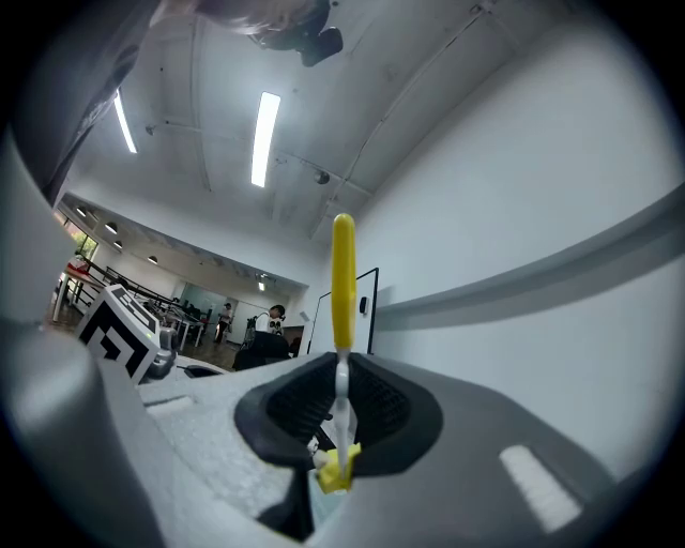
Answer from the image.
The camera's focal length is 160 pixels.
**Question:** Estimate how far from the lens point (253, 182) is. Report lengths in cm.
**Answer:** 193.2

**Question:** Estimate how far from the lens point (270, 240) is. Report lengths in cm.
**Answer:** 319.1

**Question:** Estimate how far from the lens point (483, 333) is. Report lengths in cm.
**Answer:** 65.4

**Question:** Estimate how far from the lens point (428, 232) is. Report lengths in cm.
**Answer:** 105.1

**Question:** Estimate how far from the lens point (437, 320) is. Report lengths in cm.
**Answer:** 94.3

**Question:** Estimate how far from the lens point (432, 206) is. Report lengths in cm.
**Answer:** 107.7

